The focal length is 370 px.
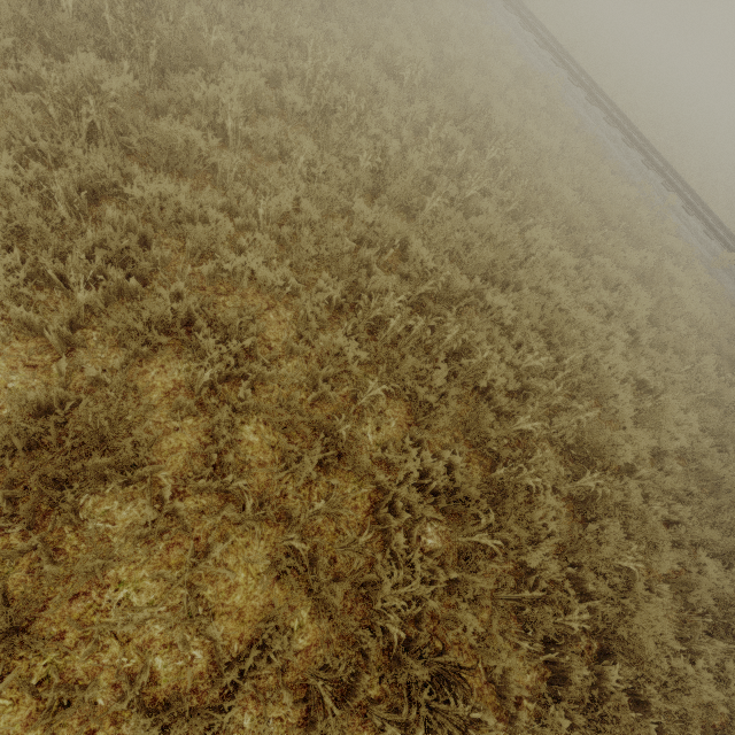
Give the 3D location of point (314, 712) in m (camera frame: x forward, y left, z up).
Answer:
(2.71, 0.39, -2.54)

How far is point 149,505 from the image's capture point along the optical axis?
2807mm

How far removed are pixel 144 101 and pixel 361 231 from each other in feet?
10.7

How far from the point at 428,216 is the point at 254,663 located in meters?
6.03

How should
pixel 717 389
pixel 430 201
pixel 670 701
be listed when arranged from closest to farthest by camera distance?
pixel 670 701 → pixel 430 201 → pixel 717 389

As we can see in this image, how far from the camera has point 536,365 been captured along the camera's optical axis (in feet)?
17.8

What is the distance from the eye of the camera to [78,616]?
2.53 meters

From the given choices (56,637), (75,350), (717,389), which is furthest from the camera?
(717,389)

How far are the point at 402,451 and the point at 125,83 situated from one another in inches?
215

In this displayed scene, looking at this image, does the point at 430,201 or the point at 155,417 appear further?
the point at 430,201

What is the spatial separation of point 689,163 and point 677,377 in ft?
57.8

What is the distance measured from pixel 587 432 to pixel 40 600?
583 centimetres

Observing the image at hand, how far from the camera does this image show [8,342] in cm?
306

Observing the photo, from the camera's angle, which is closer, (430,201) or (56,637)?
(56,637)

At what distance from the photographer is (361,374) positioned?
4.47 metres

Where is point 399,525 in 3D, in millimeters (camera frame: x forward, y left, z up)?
(3822, -328, -1642)

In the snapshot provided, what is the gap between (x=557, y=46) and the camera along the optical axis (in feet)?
51.0

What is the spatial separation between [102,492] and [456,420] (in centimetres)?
367

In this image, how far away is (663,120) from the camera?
21.5 metres

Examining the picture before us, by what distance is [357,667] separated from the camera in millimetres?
2992

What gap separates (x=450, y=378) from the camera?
16.1 ft

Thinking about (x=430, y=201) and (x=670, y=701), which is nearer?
(x=670, y=701)
